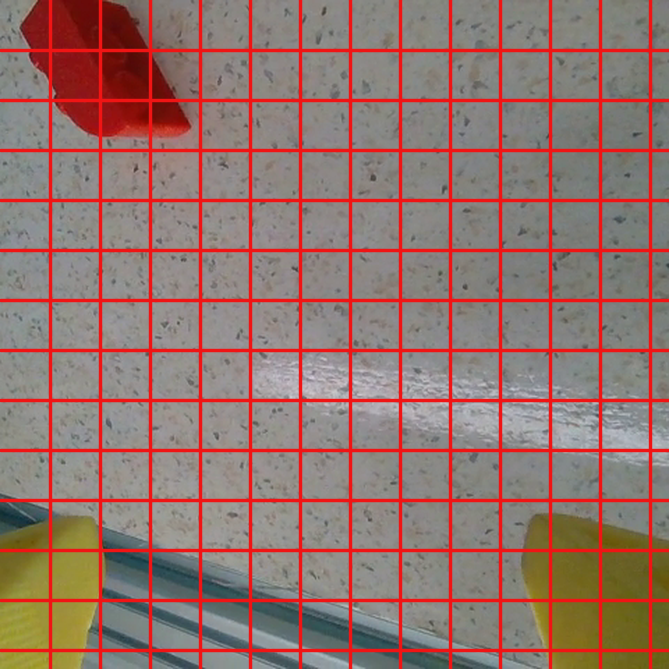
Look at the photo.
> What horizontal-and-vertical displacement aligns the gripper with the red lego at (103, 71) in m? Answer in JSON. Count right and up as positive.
{"right_m": -0.06, "up_m": 0.07}
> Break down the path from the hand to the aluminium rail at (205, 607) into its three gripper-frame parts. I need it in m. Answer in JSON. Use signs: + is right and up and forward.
{"right_m": -0.05, "up_m": -0.17, "forward_m": 0.11}
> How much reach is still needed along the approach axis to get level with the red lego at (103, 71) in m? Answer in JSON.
{"value_m": 0.11}
